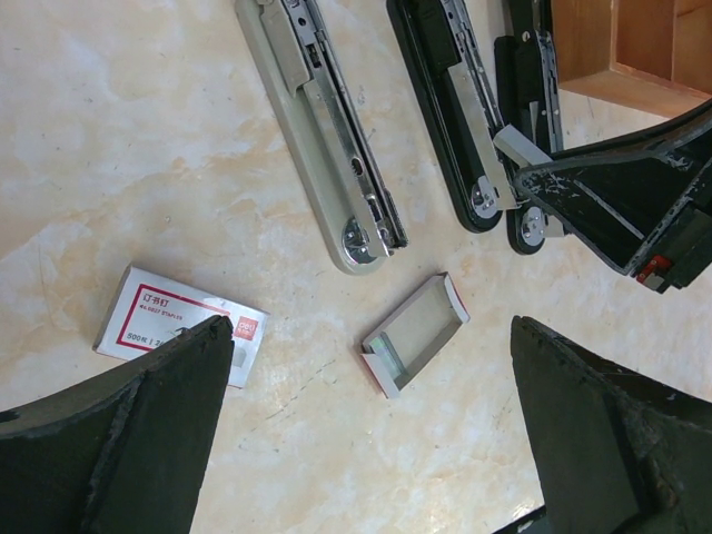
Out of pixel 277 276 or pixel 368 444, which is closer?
pixel 277 276

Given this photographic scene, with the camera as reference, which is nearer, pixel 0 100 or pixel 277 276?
pixel 0 100

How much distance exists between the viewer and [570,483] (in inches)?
4.10

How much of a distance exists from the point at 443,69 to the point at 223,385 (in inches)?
8.85

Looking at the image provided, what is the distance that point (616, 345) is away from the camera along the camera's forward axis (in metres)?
0.438

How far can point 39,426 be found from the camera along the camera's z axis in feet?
0.224

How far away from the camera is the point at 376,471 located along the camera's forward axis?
0.971ft

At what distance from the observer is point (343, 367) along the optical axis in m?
0.278

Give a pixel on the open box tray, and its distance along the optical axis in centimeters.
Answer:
(414, 332), 30.1 centimeters

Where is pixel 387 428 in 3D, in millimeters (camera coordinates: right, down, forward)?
(20, 101, 298)

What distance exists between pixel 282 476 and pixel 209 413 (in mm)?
152

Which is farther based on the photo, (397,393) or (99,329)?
(397,393)

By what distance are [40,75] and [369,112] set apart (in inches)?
6.20

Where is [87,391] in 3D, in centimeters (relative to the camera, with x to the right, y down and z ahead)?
(-4.9, 2.3, 8.9)

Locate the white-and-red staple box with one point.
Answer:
(183,323)

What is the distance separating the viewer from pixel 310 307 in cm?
26.4

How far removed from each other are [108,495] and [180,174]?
6.65 inches

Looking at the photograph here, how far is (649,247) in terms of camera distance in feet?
0.732

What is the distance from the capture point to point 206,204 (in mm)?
230
